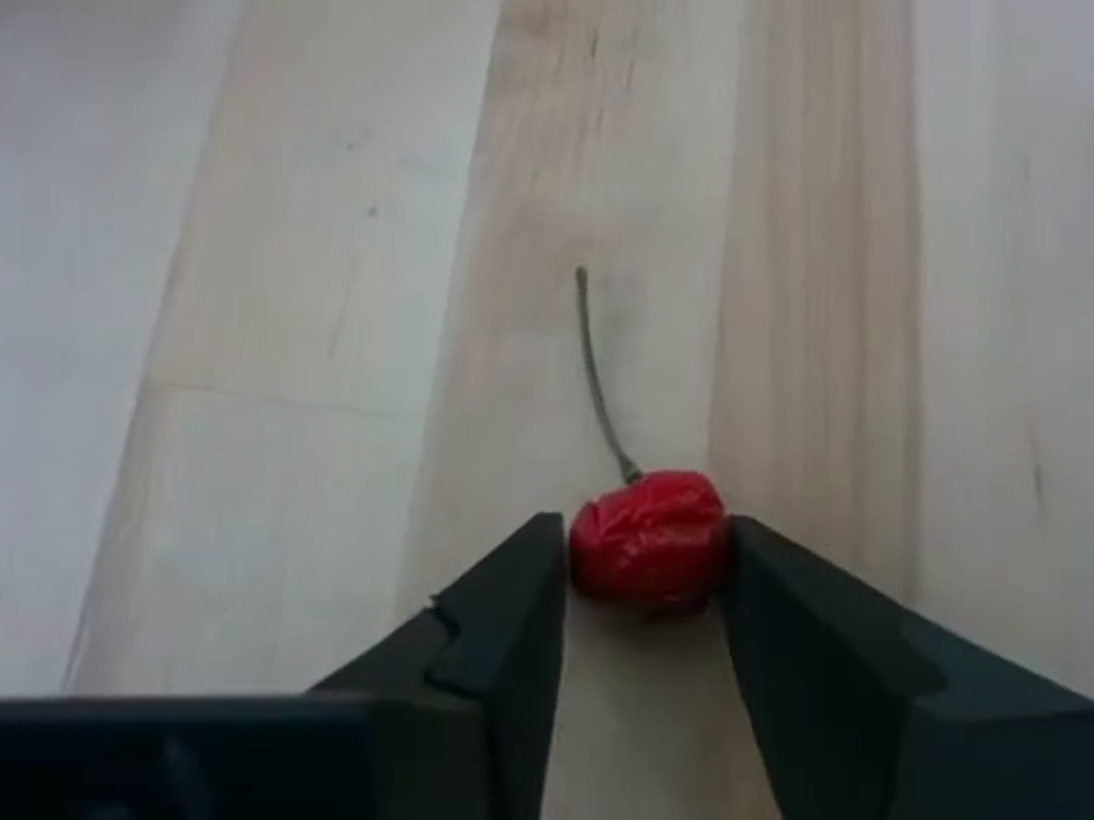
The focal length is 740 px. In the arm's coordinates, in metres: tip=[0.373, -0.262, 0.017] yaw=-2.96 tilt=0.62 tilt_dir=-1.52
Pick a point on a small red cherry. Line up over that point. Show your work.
Small red cherry: pixel (643, 543)
Going straight down, the gripper lands at: (644, 545)
Error right in the picture ~ -0.001 m
Error up in the picture ~ -0.001 m
Picture right, in the arm's axes = (cos(yaw), sin(yaw)) = (cos(-2.96), sin(-2.96)) = (-0.984, -0.181)
Picture up, in the arm's axes = (-sin(yaw), cos(yaw)) = (0.181, -0.984)
Move = error right * picture right + error up * picture up = -0.001 * (-0.984, -0.181) + (-0.001) * (0.181, -0.984) = (0.001, 0.001) m
Goal = tip + move = (0.373, -0.262) + (0.001, 0.001) = (0.374, -0.261) m
Distance to move = sqrt(0.001**2 + 0.001**2) = 0.001 m
Already lined up (within 0.02 m)? 0.001 < 0.02, so yes
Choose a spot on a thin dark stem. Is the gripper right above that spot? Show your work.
Thin dark stem: pixel (600, 390)
Going straight down, the gripper lands at: (644, 545)
Error right in the picture ~ -0.006 m
Error up in the picture ~ 0.024 m
Picture right, in the arm's axes = (cos(yaw), sin(yaw)) = (cos(-2.96), sin(-2.96)) = (-0.984, -0.181)
Picture up, in the arm's axes = (-sin(yaw), cos(yaw)) = (0.181, -0.984)
Move = error right * picture right + error up * picture up = -0.006 * (-0.984, -0.181) + 0.024 * (0.181, -0.984) = (0.010, -0.023) m
Goal = tip + move = (0.373, -0.262) + (0.010, -0.023) = (0.383, -0.285) m
Distance to move = sqrt(0.010**2 + (-0.023)**2) = 0.025 m
Lined up (within 0.02 m)? 0.025 >= 0.02, so no
